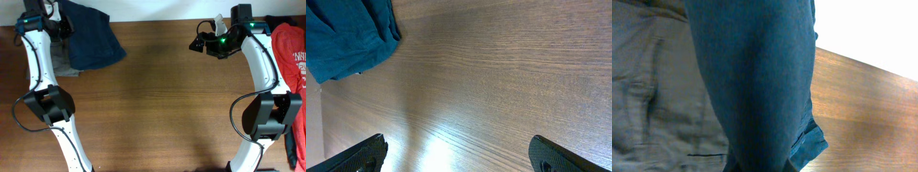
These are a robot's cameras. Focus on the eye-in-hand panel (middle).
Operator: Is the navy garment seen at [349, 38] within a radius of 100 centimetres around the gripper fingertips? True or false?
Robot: True
